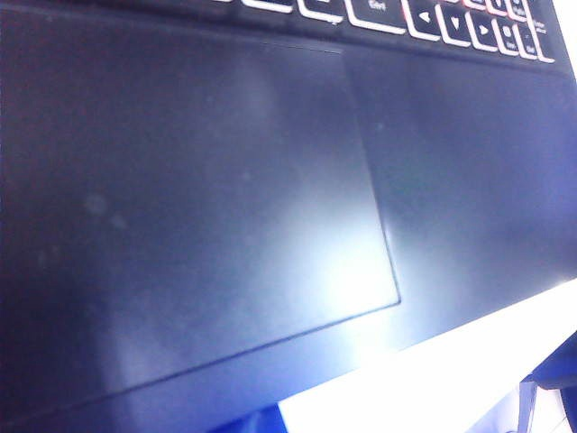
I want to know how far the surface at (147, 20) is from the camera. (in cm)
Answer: 8.2 cm.
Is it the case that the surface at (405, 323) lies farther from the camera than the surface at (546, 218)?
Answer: No.
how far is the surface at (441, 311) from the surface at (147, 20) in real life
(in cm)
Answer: 9.8 cm.
